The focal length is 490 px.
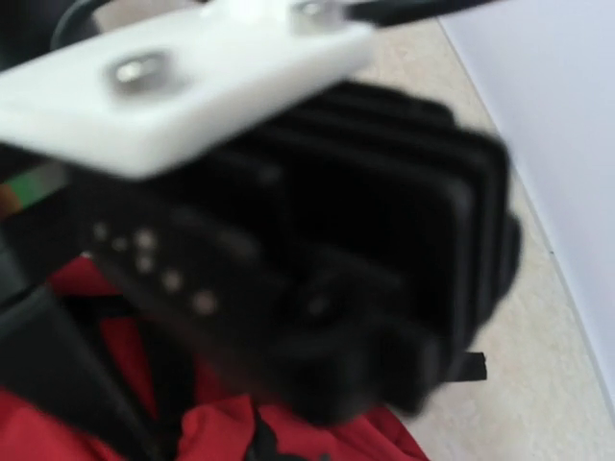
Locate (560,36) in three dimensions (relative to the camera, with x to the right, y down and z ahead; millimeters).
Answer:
(284, -215, 481)

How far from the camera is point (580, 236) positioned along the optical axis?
0.514 metres

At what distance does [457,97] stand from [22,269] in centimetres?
53.4

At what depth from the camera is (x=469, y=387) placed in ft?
1.338

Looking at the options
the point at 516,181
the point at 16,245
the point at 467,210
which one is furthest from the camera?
the point at 516,181

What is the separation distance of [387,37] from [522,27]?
0.161 meters

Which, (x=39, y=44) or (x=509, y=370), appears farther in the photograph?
(x=509, y=370)

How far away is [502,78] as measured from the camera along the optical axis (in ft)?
1.807

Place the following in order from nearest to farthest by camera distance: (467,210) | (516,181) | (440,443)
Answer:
(467,210) → (440,443) → (516,181)

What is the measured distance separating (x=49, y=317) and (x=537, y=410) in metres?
0.474

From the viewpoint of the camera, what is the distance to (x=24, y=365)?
8.7 cm

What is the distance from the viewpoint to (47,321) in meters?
0.090

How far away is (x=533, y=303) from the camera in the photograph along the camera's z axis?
48.2cm

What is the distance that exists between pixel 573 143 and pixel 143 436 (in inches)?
21.04

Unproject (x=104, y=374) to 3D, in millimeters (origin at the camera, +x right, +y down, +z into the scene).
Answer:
(-45, 33, 104)

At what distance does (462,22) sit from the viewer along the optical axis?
1.886ft

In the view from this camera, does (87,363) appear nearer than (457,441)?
Yes

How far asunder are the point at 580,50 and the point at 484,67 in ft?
0.408

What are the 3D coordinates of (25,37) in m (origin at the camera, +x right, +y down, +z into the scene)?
(-0.062, -0.043, 0.096)

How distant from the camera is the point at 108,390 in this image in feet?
0.345

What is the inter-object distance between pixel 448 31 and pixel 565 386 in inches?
17.69

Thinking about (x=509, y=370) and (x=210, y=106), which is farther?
(x=509, y=370)

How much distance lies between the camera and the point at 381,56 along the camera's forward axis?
50.3 cm
